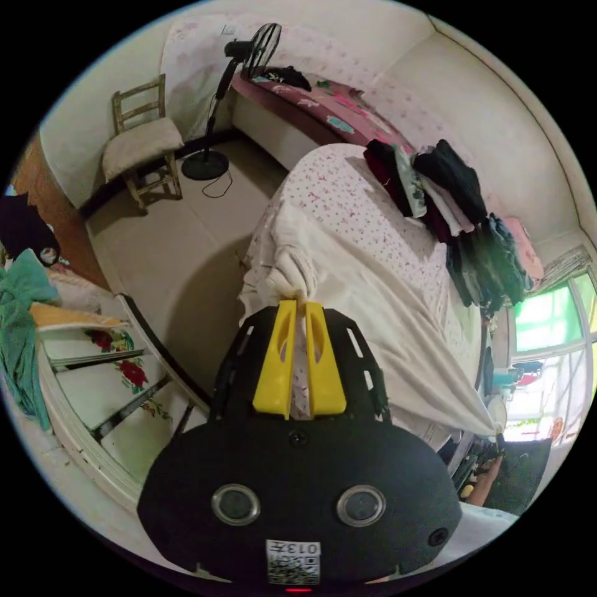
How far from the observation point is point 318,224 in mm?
281

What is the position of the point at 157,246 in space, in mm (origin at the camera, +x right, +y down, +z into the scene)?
(-768, -302, 716)

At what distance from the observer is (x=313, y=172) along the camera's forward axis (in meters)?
0.309

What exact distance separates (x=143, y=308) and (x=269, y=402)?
0.965 metres

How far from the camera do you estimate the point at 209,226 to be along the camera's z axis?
849mm

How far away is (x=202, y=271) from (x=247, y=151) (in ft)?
3.428

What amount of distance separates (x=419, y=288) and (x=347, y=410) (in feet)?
1.389

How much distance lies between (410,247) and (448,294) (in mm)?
234

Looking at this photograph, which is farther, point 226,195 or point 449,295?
point 226,195

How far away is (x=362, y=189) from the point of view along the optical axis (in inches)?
14.42

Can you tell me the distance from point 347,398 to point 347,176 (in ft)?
1.524

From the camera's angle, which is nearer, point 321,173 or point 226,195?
point 321,173

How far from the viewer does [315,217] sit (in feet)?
0.925

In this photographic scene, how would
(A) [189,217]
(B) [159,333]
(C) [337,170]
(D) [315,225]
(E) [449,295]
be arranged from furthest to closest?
1. (A) [189,217]
2. (B) [159,333]
3. (E) [449,295]
4. (C) [337,170]
5. (D) [315,225]

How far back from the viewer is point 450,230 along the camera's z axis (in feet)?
1.298

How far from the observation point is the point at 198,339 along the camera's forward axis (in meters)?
0.753

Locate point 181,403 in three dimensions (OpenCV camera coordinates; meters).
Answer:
(-0.347, 0.290, 0.383)

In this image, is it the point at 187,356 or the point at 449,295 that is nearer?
the point at 449,295

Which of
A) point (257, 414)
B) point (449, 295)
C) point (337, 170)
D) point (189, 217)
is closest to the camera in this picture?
point (257, 414)

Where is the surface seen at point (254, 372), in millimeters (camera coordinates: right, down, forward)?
(-21, 31, 73)

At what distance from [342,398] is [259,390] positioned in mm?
34

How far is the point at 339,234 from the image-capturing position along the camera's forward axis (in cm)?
29.3

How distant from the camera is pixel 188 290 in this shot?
30.15 inches
